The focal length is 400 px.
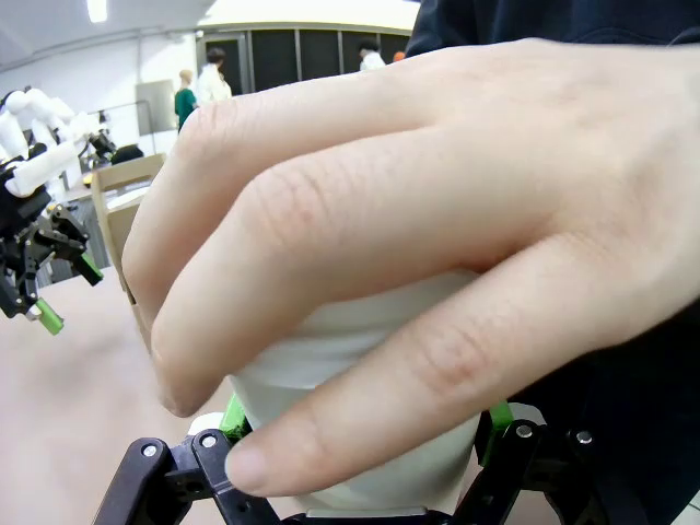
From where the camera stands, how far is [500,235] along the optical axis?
2.46 inches

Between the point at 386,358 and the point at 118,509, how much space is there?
0.069m

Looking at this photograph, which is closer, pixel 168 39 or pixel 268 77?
pixel 168 39

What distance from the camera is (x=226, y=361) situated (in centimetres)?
7.1

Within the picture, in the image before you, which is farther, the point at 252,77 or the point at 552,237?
the point at 252,77

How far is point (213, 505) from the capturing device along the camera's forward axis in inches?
10.02

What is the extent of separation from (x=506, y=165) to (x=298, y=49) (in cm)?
707.4

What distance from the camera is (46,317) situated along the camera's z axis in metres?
0.313

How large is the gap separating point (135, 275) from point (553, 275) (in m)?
0.086

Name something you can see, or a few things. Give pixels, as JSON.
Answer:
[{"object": "cup", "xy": [410, 477]}]

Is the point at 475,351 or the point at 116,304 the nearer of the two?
the point at 475,351

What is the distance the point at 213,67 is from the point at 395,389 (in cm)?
441.7

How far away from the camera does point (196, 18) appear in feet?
15.704

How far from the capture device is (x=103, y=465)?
280mm

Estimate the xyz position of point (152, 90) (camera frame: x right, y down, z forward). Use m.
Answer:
(-2.989, -2.723, 5.128)

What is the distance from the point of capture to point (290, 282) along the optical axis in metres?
0.061

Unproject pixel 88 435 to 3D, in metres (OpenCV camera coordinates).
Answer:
(-0.260, 0.165, 0.312)

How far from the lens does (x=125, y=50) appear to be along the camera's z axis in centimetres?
464.6
